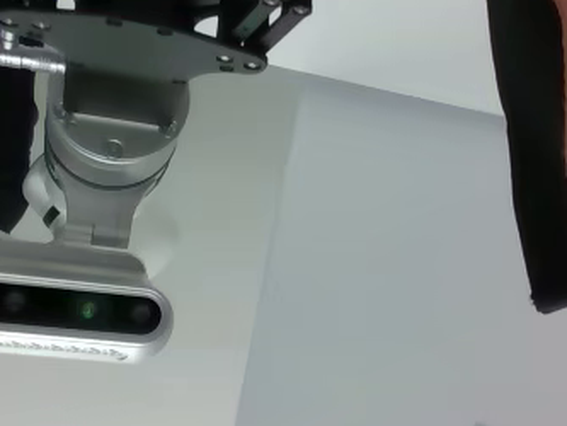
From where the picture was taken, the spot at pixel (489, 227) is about 902 millimeters away.
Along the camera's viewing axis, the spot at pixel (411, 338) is 891 millimeters out.
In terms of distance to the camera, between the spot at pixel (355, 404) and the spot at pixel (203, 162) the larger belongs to the spot at pixel (203, 162).
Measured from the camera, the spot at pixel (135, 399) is 1992 millimeters away.
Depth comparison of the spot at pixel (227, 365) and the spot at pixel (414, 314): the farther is the spot at pixel (227, 365).
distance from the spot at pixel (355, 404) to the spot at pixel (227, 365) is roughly 1110 millimeters
